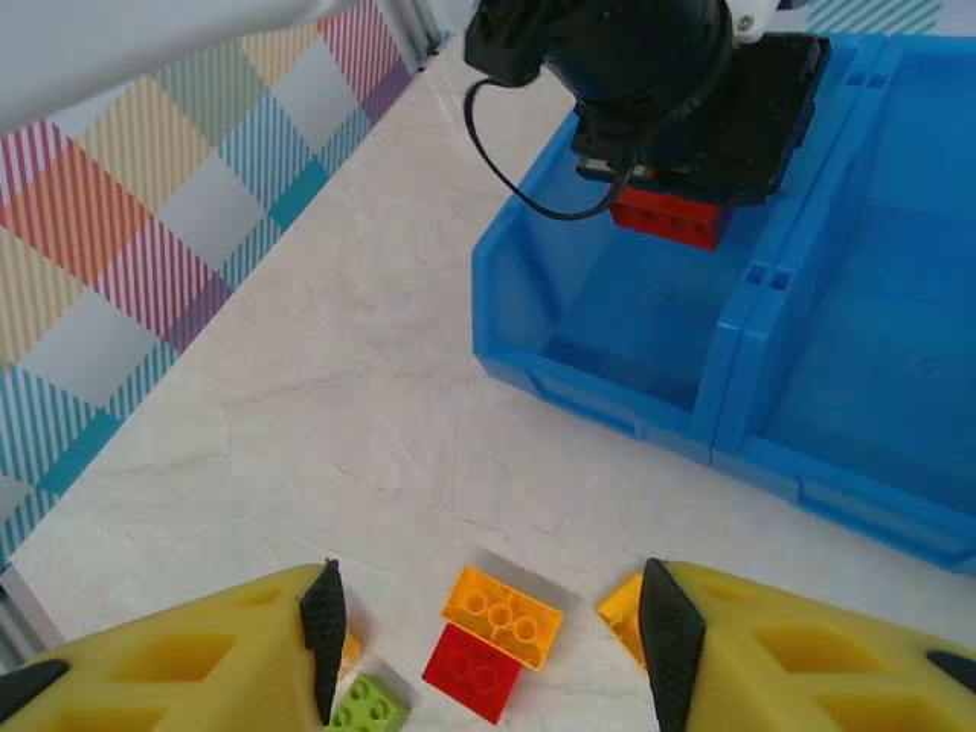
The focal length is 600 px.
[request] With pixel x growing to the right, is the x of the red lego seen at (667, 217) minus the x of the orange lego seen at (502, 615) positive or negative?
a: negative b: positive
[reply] b: positive
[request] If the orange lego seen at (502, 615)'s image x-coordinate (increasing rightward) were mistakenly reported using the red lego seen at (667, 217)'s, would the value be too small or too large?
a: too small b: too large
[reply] b: too large
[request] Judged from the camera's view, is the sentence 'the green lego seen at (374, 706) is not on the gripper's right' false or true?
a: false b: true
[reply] b: true
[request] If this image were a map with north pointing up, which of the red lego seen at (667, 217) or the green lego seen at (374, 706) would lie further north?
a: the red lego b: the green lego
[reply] a: the red lego
